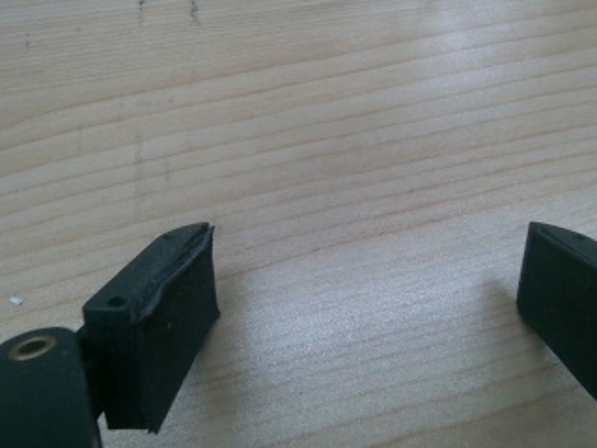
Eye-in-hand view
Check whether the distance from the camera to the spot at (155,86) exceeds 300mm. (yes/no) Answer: no
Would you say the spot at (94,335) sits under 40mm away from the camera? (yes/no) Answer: no
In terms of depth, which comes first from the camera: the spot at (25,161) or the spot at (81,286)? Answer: the spot at (81,286)
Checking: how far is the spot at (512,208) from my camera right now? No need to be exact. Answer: 116mm
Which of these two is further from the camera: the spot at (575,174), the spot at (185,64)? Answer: the spot at (185,64)
